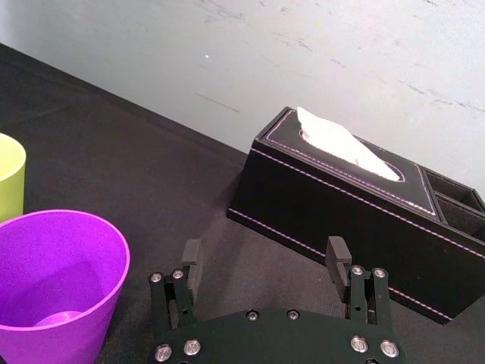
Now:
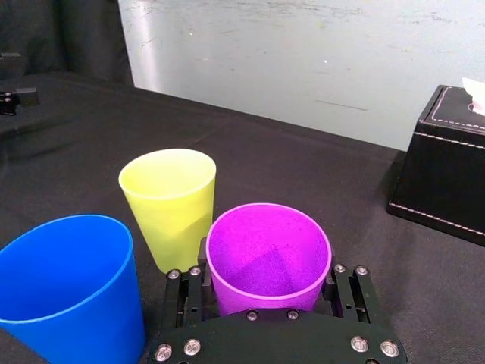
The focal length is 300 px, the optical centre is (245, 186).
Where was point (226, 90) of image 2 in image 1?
[100, 60]
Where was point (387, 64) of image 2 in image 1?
[260, 74]
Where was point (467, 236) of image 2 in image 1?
[284, 242]
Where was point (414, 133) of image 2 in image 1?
[251, 148]
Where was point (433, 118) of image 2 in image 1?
[268, 138]
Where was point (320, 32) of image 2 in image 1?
[205, 25]
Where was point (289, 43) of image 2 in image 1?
[172, 27]
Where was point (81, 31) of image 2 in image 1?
out of view
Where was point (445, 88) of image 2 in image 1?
[289, 110]
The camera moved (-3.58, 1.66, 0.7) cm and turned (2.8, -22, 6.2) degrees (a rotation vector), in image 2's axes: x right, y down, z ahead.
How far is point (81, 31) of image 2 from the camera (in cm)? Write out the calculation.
Match in image 1: out of view, so can't triangulate
Estimated depth ≈ 77.9 cm
